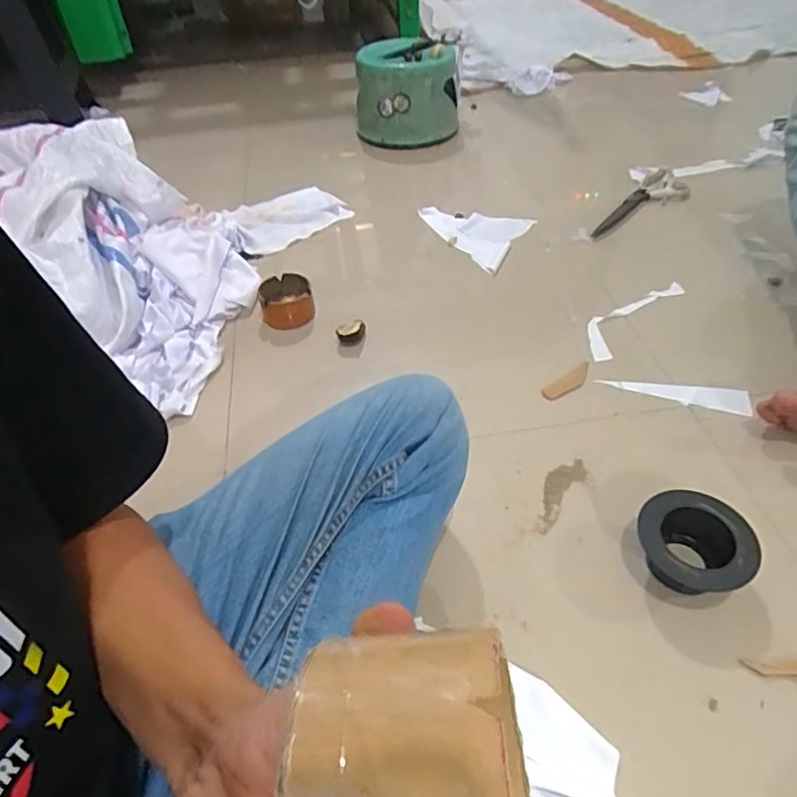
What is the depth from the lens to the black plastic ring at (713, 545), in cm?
56.9
